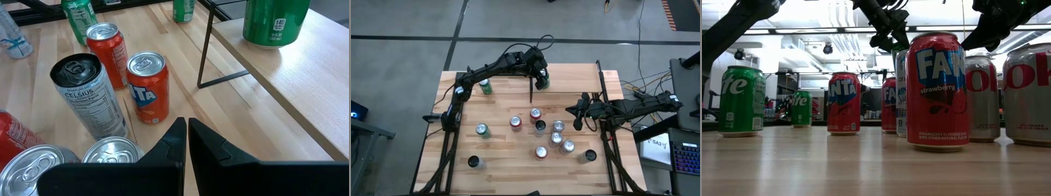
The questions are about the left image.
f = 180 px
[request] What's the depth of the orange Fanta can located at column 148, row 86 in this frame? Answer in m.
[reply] 0.247 meters from the camera.
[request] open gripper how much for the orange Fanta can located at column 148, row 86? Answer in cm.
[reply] 6.0 centimeters, roughly.
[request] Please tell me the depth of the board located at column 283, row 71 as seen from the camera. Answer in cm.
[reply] Estimated at 21.2 centimeters.
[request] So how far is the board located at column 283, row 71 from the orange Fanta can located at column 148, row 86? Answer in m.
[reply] About 0.172 meters apart.
